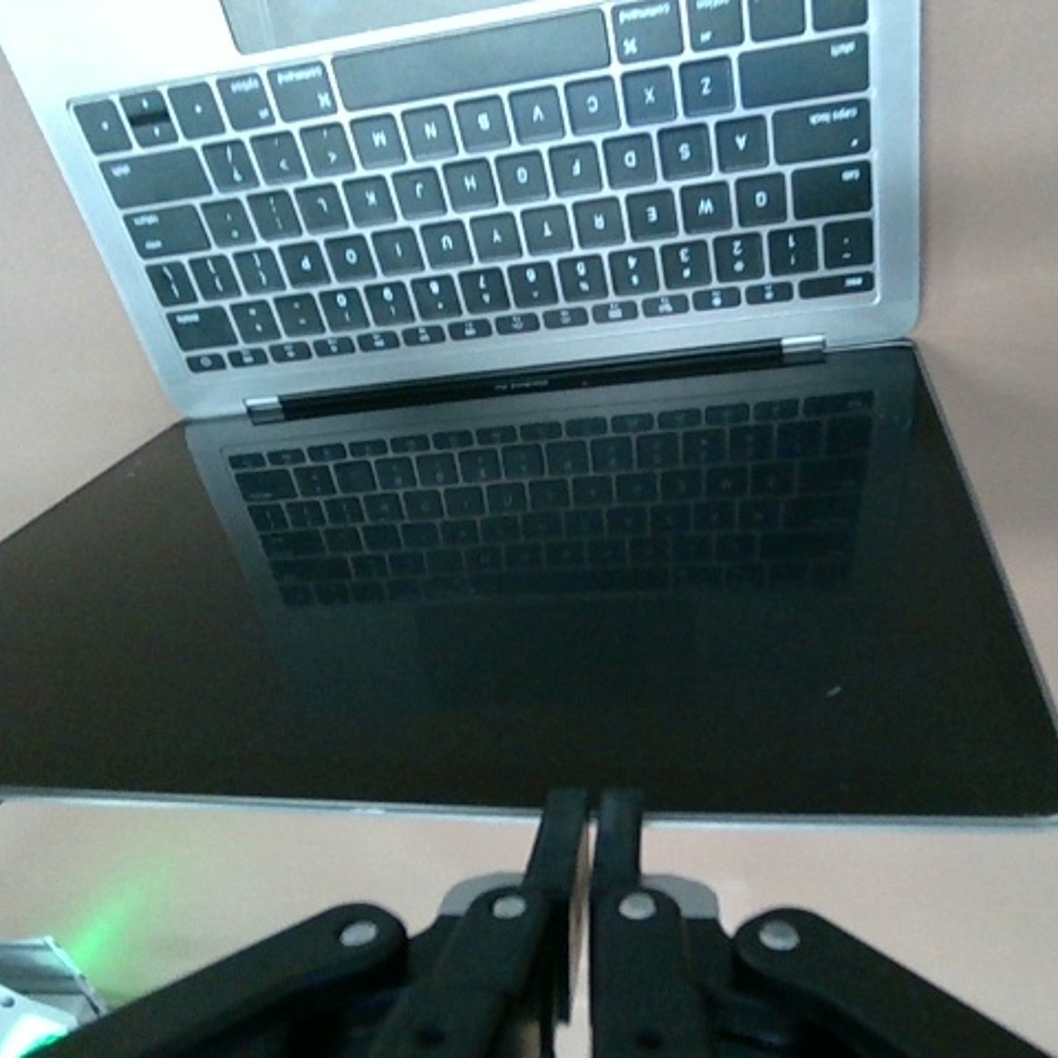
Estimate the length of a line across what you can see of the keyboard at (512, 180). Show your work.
Real size ≈ 27.1 cm
Edges: (125, 228), (871, 136)
Apparent size = √((871 - 125)² + (228 - 136)²) = 752 px
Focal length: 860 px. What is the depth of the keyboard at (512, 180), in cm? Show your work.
Distance from the camera = focal length · real size / apparent size = 860 · 27.1 / 752 = 31.0 cm
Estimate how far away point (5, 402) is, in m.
0.36
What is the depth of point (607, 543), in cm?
23.4
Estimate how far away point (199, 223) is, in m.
0.31
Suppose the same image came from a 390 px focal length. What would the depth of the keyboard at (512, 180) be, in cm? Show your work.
Distance from the camera = focal length · real size / apparent size = 390 · 27.1 / 752 = 14.1 cm
